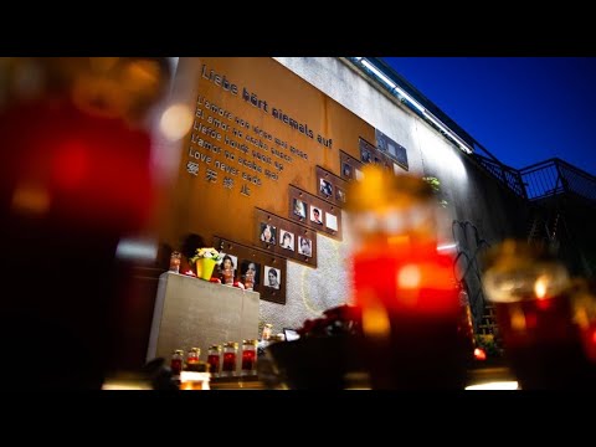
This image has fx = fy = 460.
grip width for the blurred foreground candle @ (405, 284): 3.0 inches.
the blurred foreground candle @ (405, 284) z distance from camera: 13.9 inches.
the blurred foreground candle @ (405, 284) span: 6.7 inches.
